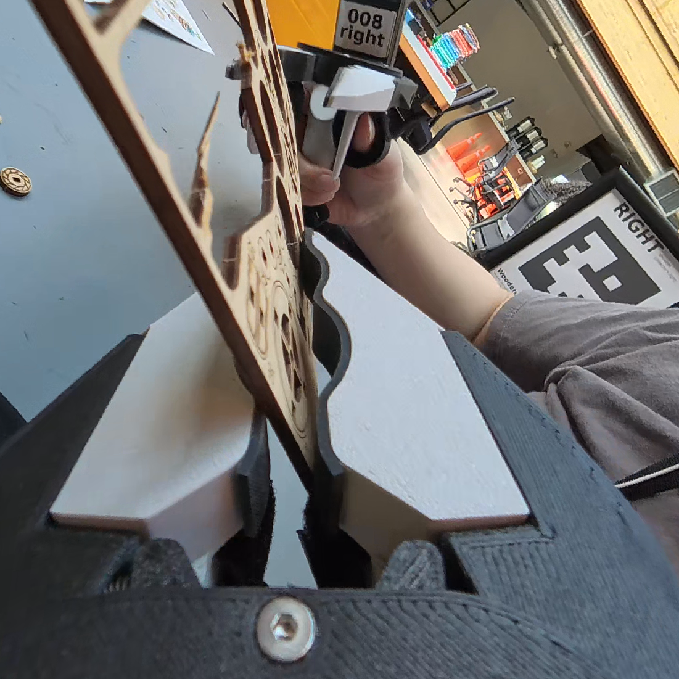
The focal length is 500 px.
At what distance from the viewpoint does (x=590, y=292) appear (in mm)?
856

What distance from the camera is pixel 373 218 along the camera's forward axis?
0.402m

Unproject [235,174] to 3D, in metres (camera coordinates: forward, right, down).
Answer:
(0.355, -0.079, -0.127)

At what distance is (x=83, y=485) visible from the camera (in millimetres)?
69

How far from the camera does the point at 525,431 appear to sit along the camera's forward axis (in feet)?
0.264

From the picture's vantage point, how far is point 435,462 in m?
0.075

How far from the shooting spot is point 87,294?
201 millimetres

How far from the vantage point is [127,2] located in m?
0.048

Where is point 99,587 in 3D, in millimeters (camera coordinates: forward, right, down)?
(59, -28, 28)

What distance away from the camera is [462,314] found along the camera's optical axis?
1.515 feet

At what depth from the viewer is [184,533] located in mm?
70

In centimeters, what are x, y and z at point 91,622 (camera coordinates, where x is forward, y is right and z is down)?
(5.3, -2.6, 2.8)
